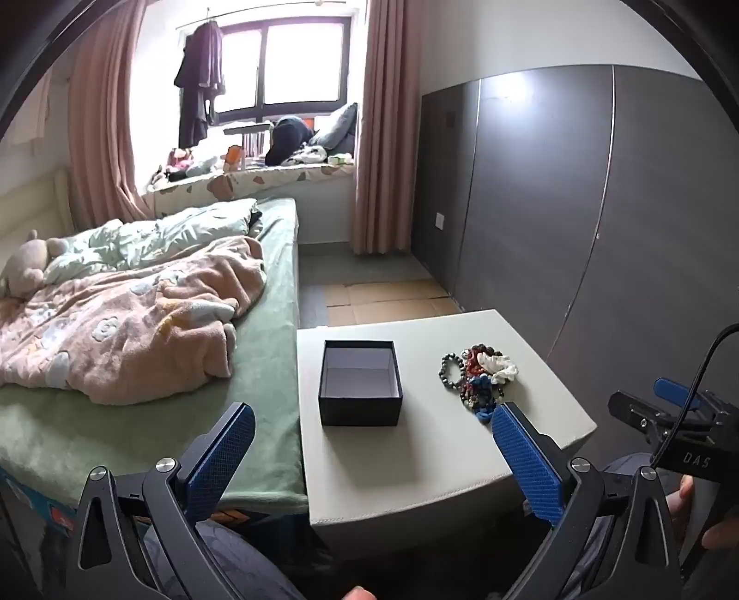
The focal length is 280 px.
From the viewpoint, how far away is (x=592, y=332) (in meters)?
0.65

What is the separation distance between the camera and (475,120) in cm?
101.2

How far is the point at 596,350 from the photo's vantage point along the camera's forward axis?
631mm

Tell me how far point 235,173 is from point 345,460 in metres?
1.84

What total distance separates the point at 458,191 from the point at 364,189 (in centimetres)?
60.3

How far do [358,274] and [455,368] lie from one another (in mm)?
1345

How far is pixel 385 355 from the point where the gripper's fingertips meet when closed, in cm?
30.5

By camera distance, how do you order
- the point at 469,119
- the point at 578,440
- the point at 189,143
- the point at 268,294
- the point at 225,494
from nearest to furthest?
the point at 225,494 → the point at 578,440 → the point at 268,294 → the point at 469,119 → the point at 189,143

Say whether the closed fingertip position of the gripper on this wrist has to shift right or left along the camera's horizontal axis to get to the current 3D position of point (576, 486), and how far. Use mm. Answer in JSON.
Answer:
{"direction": "right", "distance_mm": 55}

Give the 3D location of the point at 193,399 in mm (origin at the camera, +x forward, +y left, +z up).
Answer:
(367, 277, -121)

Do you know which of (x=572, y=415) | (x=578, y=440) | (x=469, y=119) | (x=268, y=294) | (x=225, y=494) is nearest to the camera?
(x=225, y=494)

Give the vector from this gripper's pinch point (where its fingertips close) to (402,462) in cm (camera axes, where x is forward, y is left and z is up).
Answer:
(18.5, -3.8, -13.8)

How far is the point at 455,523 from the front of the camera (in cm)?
38.7

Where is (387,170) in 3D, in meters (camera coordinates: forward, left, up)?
(1.579, -0.096, 0.930)

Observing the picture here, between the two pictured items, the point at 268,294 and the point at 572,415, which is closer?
the point at 572,415

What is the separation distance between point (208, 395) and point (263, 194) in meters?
1.63

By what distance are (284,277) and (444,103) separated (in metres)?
1.36

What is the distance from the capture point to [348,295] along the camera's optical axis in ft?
5.03

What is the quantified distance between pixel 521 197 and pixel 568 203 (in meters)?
0.23

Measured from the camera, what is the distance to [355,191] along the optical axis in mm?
1652

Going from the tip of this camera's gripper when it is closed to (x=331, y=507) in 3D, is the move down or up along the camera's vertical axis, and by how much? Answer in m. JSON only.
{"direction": "down", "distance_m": 0.170}

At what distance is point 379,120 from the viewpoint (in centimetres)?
139.1

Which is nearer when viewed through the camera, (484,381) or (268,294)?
(484,381)

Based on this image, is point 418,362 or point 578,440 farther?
point 418,362

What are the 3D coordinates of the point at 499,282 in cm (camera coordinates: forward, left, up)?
(109.3, -53.1, 15.9)

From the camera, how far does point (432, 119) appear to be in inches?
54.44

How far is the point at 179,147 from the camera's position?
1.51 metres
